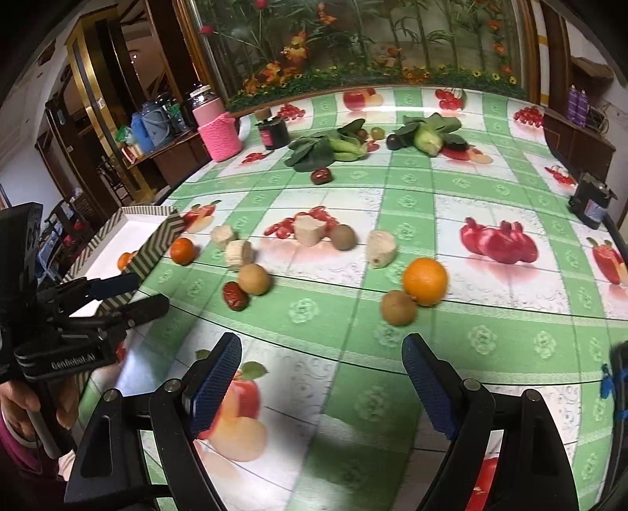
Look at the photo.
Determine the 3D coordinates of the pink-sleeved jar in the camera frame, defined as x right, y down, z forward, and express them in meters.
[-0.221, -0.302, 0.423]
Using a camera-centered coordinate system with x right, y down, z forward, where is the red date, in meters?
[-0.071, 0.021, 0.192]
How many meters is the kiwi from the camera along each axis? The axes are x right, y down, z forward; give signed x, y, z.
[0.050, 0.024, 0.148]
